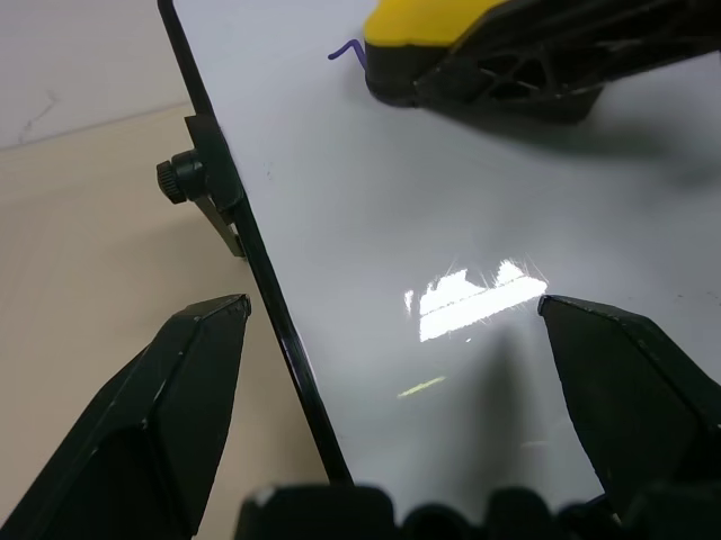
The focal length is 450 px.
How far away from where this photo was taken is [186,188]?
124 millimetres

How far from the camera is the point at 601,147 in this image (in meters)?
0.134

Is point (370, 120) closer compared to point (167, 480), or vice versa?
point (167, 480)

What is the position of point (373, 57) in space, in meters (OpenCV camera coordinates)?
(0.004, -0.059, 0.123)

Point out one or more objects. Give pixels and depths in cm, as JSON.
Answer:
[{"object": "purple squiggle", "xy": [344, 48], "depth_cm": 14.4}]

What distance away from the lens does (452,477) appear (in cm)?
10.4

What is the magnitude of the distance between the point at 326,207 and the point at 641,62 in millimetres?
82

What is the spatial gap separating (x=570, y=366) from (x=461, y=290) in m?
0.035

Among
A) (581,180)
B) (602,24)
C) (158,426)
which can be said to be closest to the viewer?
(158,426)

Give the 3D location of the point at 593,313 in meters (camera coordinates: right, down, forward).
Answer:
(0.044, 0.008, 0.084)

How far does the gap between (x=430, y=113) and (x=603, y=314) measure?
84mm

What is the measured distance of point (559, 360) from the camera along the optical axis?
96 mm

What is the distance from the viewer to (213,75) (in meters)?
0.138

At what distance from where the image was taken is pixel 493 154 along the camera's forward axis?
0.437 ft

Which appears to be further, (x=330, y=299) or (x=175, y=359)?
(x=330, y=299)

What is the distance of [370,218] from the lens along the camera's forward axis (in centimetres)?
12.5

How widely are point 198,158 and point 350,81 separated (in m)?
0.054

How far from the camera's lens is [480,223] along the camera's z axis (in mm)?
125
